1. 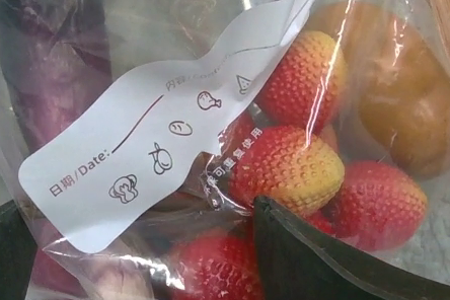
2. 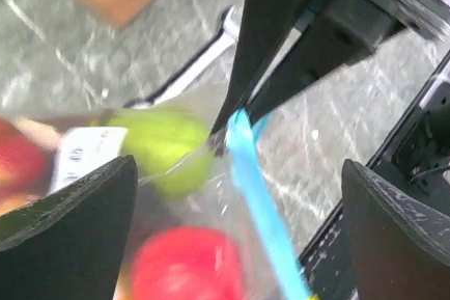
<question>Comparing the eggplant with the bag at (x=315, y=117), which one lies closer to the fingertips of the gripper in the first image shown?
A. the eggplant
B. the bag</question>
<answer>B. the bag</answer>
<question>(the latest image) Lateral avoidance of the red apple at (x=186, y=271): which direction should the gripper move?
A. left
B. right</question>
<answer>B. right</answer>
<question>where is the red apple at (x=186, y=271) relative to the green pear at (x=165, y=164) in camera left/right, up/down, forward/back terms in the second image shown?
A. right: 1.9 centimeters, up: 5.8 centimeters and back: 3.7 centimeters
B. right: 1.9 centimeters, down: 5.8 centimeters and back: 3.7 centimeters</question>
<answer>B. right: 1.9 centimeters, down: 5.8 centimeters and back: 3.7 centimeters</answer>
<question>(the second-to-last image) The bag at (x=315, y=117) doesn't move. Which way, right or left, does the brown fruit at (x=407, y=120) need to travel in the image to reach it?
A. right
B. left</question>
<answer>B. left</answer>
